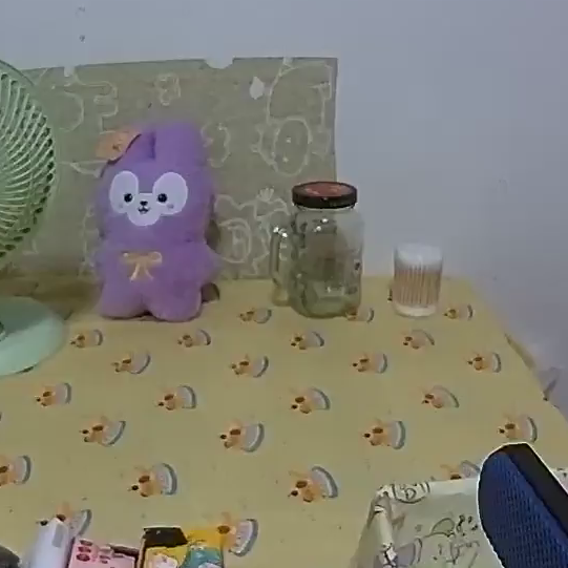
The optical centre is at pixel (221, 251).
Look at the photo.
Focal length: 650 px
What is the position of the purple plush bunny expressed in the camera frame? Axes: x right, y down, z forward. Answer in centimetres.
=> (-6.7, -0.7, 71.0)
